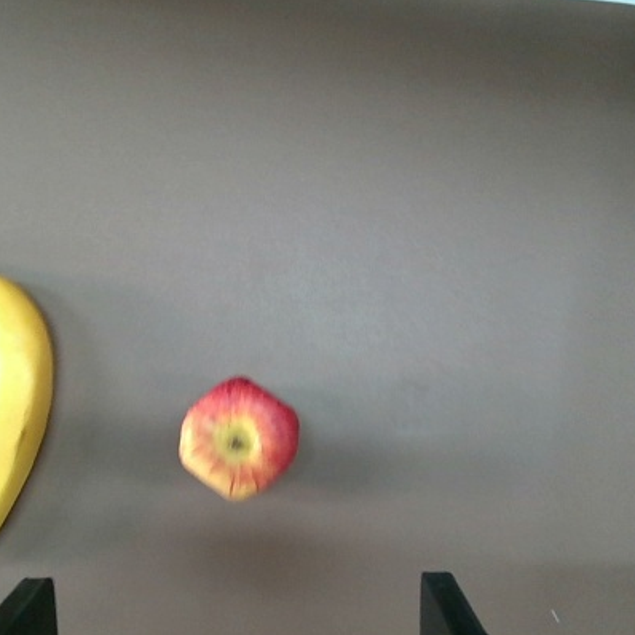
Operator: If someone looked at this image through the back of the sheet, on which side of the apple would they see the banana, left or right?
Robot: right
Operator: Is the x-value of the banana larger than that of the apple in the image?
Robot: no
